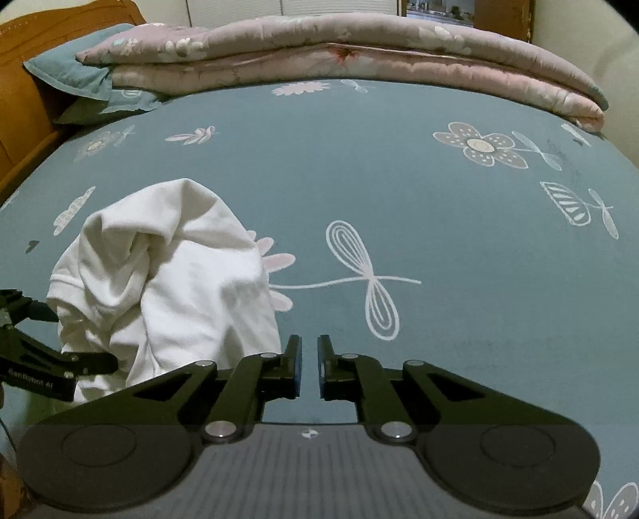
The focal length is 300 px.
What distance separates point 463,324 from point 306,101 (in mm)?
572

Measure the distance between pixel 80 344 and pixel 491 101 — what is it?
3.138 feet

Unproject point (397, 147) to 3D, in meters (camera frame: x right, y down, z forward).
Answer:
(0.135, -0.203, 0.425)

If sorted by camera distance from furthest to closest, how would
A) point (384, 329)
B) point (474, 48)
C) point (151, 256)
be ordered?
1. point (474, 48)
2. point (384, 329)
3. point (151, 256)

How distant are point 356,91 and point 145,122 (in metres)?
0.568

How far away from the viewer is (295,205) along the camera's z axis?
1.125ft

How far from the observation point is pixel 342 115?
0.515 metres

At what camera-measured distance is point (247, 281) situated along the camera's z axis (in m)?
0.212

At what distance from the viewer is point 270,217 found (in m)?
0.331

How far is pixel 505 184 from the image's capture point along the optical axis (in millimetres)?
354

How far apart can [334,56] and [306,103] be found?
0.248 metres

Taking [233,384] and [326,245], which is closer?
[233,384]

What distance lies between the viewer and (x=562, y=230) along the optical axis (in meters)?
0.291

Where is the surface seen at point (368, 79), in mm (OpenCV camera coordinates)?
(158, -546, 688)

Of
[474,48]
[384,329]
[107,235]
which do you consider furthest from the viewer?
[474,48]

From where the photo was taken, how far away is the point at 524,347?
211mm

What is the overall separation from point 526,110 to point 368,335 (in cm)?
83.3

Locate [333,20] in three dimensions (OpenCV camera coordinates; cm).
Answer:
(5.9, -68.9, 57.9)

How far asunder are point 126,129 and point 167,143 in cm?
30.1

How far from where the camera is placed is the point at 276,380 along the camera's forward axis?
0.286ft

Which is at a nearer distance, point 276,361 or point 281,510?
point 281,510

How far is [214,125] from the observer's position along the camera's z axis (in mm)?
544

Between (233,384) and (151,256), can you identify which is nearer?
(233,384)
